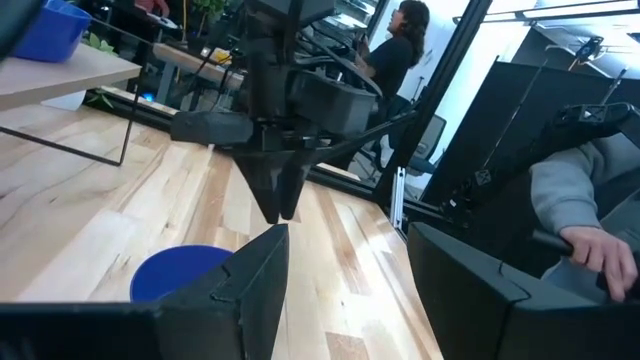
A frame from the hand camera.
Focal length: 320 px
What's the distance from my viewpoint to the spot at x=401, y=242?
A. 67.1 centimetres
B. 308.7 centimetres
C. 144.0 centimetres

A

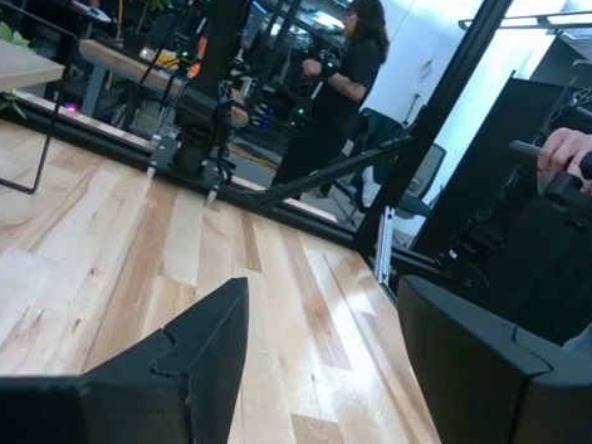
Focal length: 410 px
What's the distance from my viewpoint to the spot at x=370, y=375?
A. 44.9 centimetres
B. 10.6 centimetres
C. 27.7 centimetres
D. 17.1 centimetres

A

